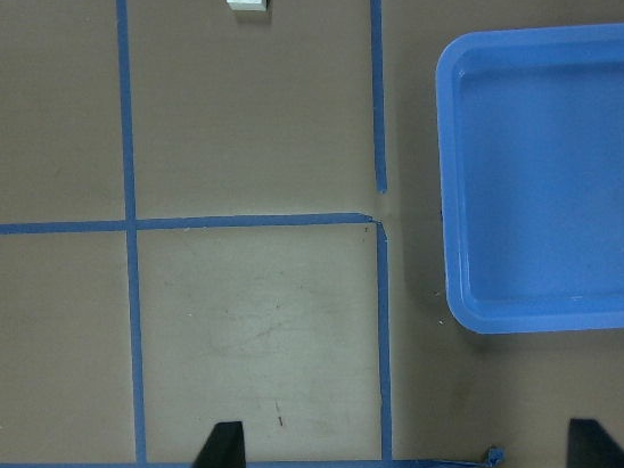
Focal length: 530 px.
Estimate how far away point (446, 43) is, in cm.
49.2
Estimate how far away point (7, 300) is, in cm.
51.7
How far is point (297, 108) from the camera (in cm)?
50.0
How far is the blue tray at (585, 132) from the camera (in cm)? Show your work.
Actual span ≈ 26.2 cm
Edges: (581, 27), (596, 327)
Apparent span = sqrt((596 - 581)^2 + (327 - 27)^2) = 300 px
Depth = focal length * actual span / apparent span = 530 * 26.2 / 300 = 46.3 cm
